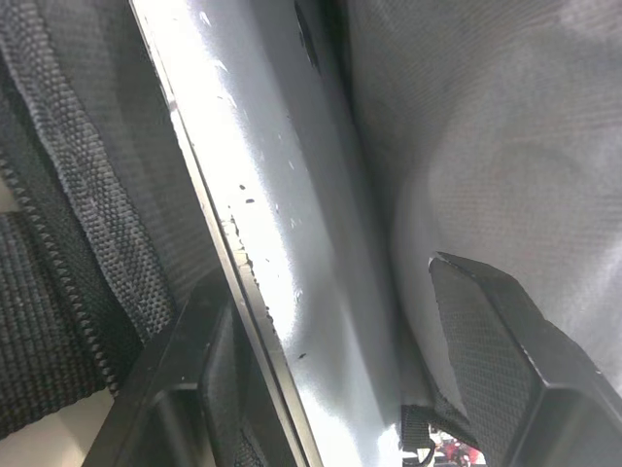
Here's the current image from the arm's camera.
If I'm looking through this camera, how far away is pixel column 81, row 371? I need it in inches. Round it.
3
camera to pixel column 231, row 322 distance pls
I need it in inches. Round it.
3
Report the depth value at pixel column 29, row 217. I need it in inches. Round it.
3
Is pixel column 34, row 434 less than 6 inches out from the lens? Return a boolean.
true
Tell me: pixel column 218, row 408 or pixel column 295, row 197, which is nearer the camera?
pixel column 218, row 408
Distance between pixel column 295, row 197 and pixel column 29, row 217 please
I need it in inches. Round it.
2
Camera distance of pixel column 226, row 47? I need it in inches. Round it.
3
